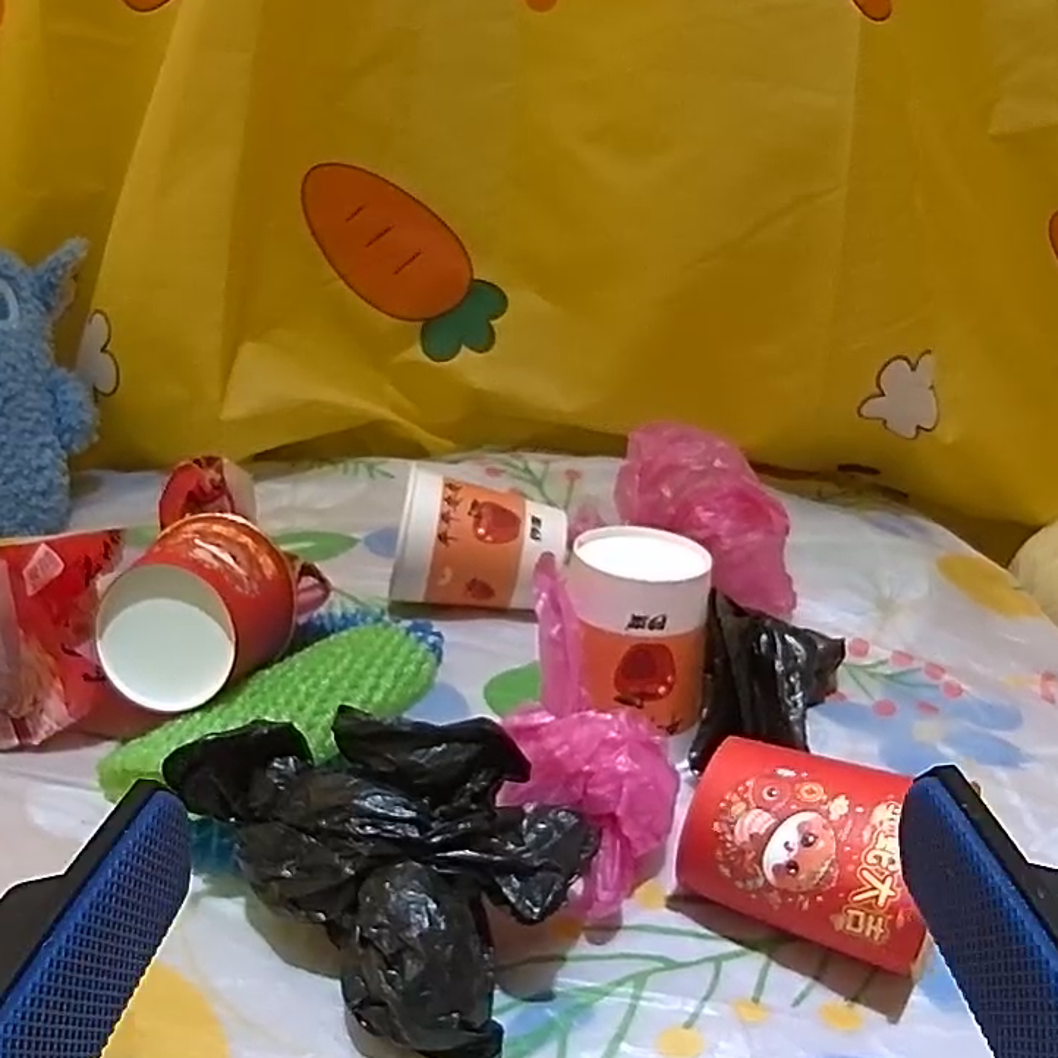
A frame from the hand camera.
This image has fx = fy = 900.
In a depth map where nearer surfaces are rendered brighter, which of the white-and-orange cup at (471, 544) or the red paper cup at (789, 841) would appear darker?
the white-and-orange cup

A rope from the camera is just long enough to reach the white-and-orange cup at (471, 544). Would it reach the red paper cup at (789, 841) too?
yes

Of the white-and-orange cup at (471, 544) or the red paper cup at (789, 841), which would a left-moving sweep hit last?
the white-and-orange cup

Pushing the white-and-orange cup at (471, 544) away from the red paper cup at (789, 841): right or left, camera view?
left

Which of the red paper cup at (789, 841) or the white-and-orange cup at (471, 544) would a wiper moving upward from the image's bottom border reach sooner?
the red paper cup

